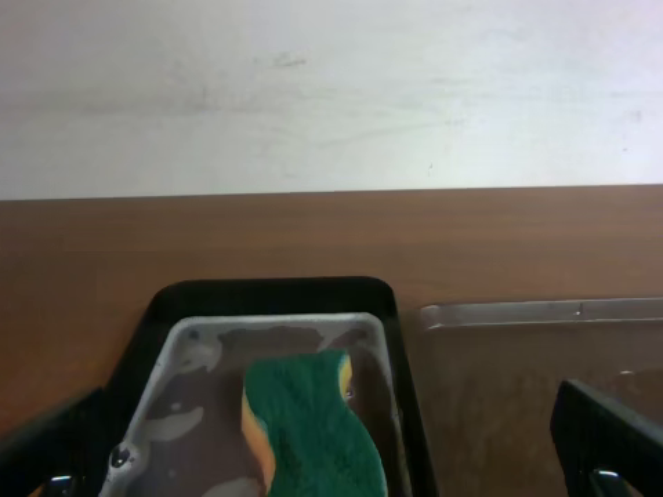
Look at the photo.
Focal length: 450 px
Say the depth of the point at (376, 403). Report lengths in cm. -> 29.6 centimeters
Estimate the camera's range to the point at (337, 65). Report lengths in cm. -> 54.9 centimeters
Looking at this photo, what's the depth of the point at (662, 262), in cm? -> 45.0 centimeters
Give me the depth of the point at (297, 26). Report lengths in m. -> 0.528 meters
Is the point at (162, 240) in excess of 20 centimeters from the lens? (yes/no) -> yes
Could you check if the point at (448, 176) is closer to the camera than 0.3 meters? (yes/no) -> no
